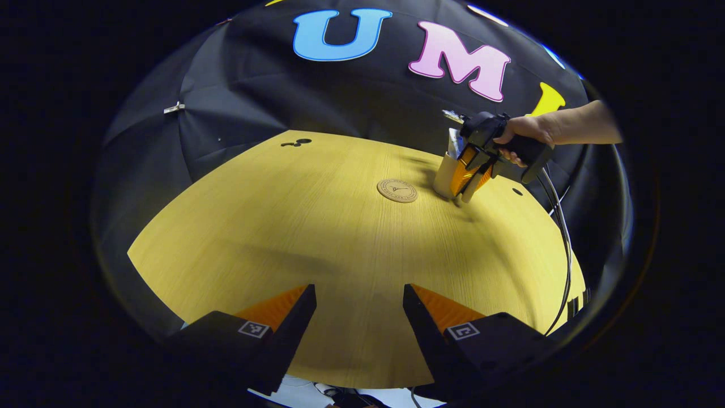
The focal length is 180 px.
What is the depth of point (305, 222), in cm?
26.6
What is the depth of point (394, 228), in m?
0.29
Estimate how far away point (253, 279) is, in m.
0.17
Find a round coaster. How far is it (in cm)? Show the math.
Location: (393, 188)
Opposite edges: (377, 185), (417, 196)
Size in the image = √((417 - 377)² + (196 - 185)²) = 41 px
True size ≈ 9.0 cm
Depth = focal length · true size / size in the image = 180 · 9.0 / 41 = 39.5 cm
